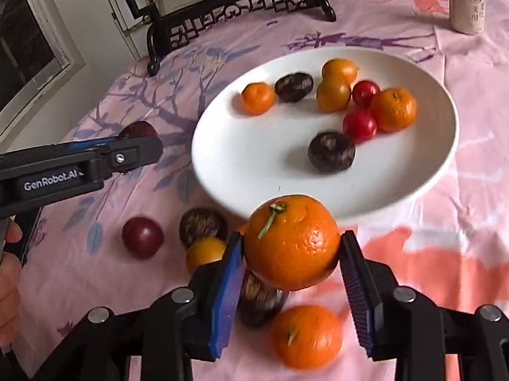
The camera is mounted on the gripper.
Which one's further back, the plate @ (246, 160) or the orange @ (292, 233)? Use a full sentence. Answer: Of the plate @ (246, 160) and the orange @ (292, 233), the one farther from the camera is the plate.
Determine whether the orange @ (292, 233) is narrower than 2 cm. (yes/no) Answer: No.
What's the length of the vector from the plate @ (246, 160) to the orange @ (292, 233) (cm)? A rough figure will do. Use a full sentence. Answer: The direct distance between the plate @ (246, 160) and the orange @ (292, 233) works out to 19 cm.
